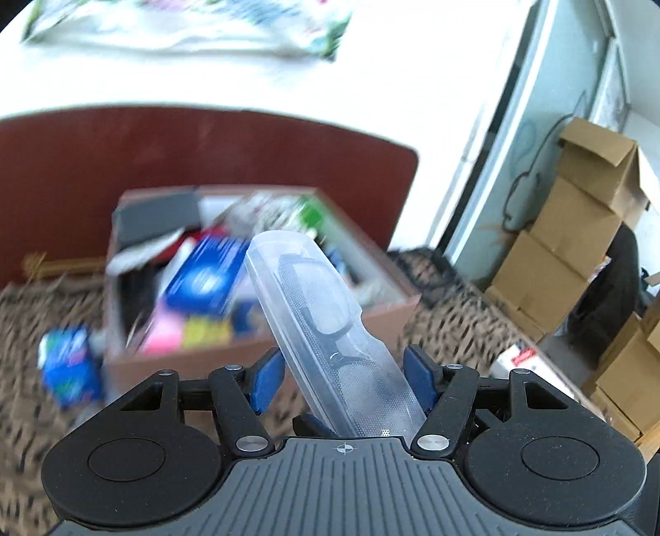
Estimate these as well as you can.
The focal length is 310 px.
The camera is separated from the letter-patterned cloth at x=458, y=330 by 0.504 metres.
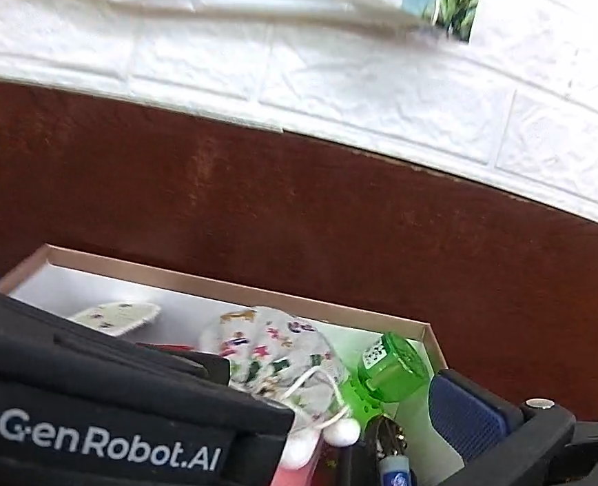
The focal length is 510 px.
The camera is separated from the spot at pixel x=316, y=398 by 0.246 metres.
